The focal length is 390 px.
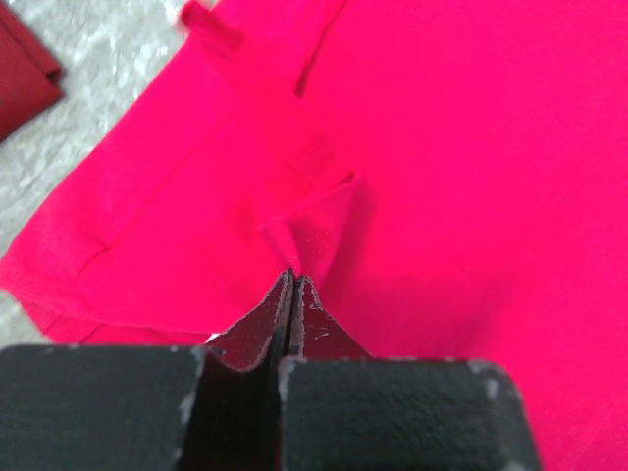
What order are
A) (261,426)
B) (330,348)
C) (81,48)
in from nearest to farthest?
(261,426)
(330,348)
(81,48)

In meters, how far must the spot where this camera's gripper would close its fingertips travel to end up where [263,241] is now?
0.087

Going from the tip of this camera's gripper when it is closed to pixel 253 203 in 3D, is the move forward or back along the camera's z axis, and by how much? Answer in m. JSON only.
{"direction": "forward", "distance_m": 0.082}

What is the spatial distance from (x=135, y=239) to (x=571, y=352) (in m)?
0.260

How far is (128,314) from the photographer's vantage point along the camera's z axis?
0.221 metres

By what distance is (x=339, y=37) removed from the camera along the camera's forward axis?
248mm

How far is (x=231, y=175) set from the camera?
236 millimetres

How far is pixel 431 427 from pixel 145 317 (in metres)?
0.222

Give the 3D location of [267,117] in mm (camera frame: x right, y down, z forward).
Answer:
(-27, -73, 230)

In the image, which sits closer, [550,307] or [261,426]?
[261,426]

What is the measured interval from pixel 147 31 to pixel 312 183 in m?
0.166

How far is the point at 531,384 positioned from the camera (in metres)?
0.213

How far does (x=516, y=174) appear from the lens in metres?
0.230

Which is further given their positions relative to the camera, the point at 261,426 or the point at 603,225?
the point at 603,225

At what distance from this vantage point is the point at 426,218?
0.754 feet

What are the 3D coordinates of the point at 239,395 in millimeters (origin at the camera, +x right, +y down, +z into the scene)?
(-9, 19, 47)

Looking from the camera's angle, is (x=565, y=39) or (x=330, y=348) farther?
(x=565, y=39)

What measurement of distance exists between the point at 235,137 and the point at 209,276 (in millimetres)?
86

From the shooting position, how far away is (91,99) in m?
0.257

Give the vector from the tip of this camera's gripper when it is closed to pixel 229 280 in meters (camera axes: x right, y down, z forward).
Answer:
(-0.044, 0.007, 0.078)

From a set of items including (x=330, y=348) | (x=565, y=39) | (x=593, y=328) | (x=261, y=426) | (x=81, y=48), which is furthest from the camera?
(x=81, y=48)

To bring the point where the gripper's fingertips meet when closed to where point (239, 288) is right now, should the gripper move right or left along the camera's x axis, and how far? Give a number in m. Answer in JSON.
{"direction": "left", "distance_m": 0.037}

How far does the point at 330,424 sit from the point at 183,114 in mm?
246

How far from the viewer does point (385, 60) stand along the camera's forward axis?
0.805ft

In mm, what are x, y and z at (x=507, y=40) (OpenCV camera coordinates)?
(125, -126, 243)

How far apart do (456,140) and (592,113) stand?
0.277ft

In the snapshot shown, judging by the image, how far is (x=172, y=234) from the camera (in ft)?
0.761
